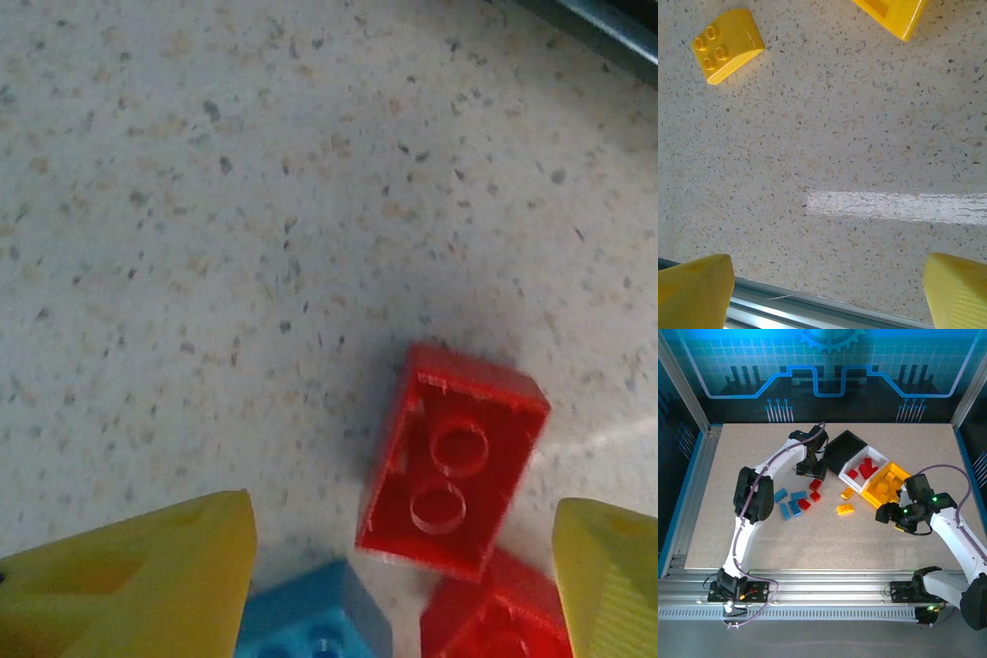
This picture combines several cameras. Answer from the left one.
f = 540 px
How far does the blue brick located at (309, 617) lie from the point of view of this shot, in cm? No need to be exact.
Approximately 14 cm
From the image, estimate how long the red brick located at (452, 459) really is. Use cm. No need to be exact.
Approximately 5 cm
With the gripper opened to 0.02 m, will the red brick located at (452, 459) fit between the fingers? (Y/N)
N
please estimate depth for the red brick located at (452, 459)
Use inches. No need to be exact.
Approximately 5 in
